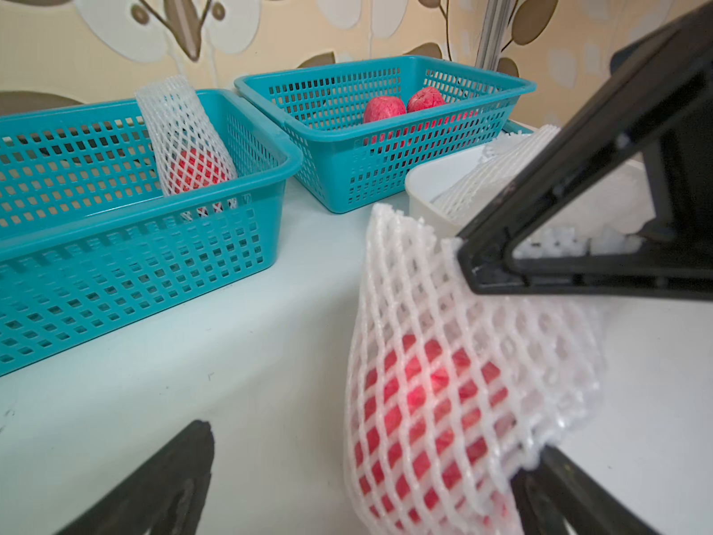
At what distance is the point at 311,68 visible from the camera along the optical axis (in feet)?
1.51

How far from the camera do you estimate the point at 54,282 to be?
0.19m

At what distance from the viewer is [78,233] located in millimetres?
166

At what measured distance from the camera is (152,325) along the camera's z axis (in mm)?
250

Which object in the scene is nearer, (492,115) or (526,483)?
(526,483)

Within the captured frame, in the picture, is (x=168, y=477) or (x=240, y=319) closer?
(x=168, y=477)

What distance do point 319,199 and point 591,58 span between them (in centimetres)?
56.8

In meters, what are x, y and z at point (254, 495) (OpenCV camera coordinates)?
(-0.057, 0.120, 0.168)

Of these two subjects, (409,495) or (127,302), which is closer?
(409,495)

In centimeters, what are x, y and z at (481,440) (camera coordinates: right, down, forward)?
(3.9, 5.0, 9.2)

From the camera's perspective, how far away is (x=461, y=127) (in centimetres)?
36.6

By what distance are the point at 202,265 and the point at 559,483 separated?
250 millimetres

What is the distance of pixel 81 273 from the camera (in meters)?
0.19

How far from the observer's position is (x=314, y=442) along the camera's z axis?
0.615 ft

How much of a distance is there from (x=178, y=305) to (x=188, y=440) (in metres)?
0.21

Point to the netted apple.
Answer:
[433, 407]

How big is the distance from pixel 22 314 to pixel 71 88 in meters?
0.29

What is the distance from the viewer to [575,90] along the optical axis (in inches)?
22.31
